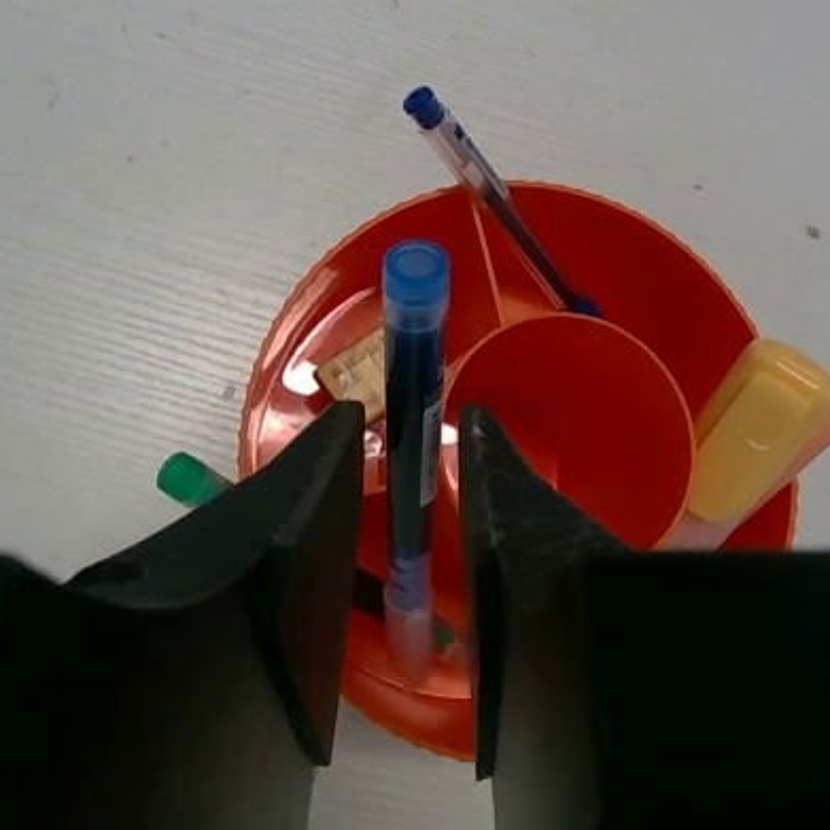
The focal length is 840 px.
Prompt: How far to go forward till I'm level with the blue pen at pixel (451,141)? Measure in millimetres.
Response: The forward distance from the fingertips along the tool axis to the blue pen at pixel (451,141) is 85mm.

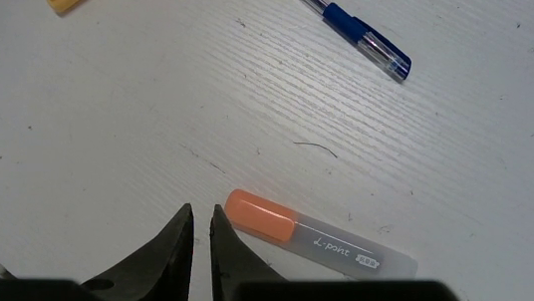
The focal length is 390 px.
Prompt: How far to go forward till I'm level with the blue pen at pixel (361,34)? Measure in millimetres.
Response: The forward distance from the fingertips along the tool axis to the blue pen at pixel (361,34) is 134mm.

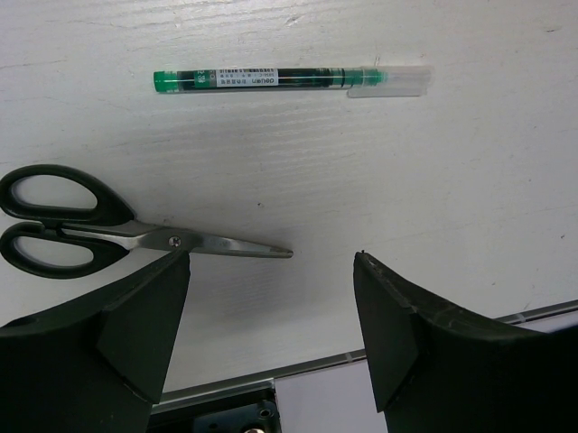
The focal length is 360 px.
Prompt: How far to go forward till I'm level with the scissors at pixel (107,229)? Measure in millimetres.
Response: The forward distance from the fingertips along the tool axis to the scissors at pixel (107,229) is 34mm.

